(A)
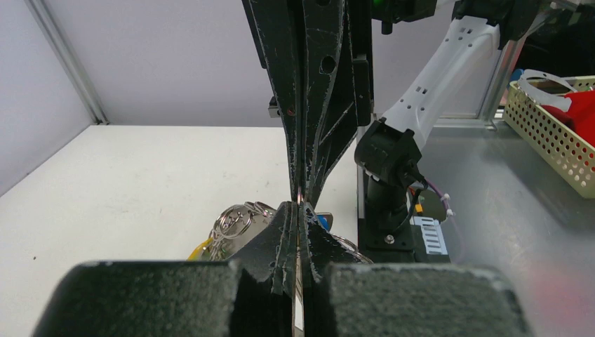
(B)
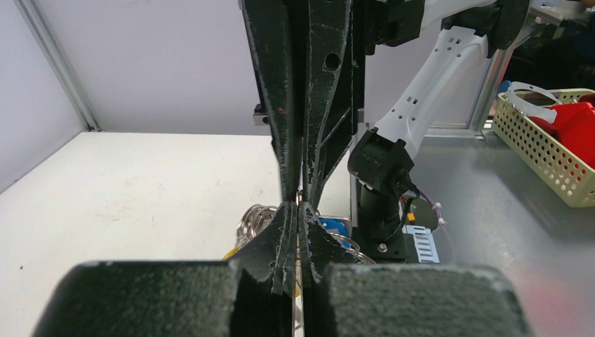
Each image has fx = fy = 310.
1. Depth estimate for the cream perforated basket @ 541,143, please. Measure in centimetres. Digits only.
55.7
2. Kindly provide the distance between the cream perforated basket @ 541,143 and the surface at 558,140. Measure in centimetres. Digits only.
2.5
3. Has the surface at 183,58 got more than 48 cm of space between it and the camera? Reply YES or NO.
YES
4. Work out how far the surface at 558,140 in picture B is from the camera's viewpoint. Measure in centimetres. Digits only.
54.6
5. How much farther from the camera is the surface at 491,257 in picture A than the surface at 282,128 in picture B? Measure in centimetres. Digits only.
27.2
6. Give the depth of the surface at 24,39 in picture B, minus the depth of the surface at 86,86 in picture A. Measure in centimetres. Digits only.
-11.8
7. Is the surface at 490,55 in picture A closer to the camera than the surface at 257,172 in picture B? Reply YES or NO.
YES
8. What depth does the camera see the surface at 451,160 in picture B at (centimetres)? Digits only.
63.2
